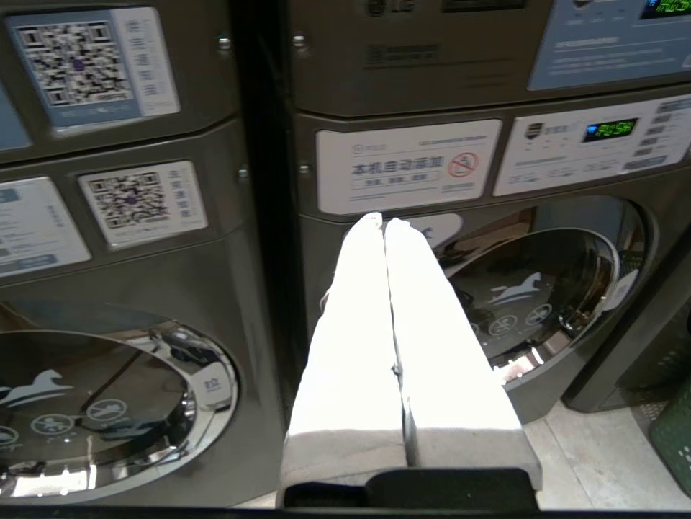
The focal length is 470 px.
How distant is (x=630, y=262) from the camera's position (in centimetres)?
81.5

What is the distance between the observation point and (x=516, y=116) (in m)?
0.49

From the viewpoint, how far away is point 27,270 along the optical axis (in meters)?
0.46

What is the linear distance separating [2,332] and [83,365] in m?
0.11

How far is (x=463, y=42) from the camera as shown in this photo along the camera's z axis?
16.47 inches

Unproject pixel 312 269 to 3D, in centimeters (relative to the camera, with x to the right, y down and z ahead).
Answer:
(-4.4, 1.4, 61.6)

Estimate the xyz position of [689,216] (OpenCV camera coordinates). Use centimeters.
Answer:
(55.3, -6.9, 76.4)

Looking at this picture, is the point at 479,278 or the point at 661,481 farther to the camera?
the point at 661,481

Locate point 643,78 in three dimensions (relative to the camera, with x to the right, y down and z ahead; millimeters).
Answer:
(315, -191, 502)

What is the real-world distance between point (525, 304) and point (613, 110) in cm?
37.4

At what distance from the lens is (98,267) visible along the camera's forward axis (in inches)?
19.36

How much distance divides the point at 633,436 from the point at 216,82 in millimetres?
1373

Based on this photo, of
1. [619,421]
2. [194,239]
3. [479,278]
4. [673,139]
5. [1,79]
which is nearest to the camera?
[1,79]

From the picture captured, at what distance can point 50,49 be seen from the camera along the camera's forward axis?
0.34m

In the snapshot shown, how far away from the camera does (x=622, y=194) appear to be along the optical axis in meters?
0.65

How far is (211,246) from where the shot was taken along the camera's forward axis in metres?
0.53

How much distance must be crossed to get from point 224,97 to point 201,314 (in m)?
0.29

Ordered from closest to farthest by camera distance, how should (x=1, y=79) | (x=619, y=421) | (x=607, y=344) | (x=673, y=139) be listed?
1. (x=1, y=79)
2. (x=673, y=139)
3. (x=607, y=344)
4. (x=619, y=421)

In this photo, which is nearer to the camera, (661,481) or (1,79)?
(1,79)

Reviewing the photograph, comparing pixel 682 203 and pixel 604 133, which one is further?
pixel 682 203

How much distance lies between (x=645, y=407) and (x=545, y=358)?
584 mm

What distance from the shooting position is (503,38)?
1.395 ft

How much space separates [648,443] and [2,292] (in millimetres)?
1460
